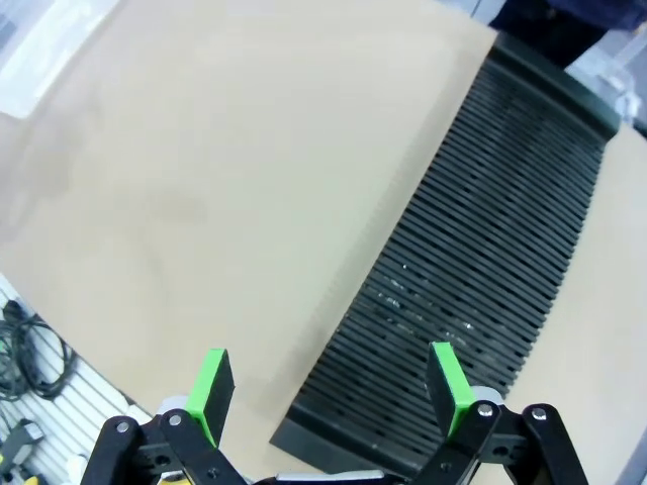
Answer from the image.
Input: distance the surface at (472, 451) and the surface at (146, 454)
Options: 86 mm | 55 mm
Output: 86 mm
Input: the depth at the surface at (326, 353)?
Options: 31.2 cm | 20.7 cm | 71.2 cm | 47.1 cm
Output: 31.2 cm
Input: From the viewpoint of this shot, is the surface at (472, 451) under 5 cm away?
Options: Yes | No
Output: No
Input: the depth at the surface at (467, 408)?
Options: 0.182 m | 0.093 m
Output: 0.093 m
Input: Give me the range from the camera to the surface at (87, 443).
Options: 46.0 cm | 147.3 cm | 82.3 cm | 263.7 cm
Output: 46.0 cm
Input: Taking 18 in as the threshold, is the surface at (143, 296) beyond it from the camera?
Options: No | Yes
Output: No
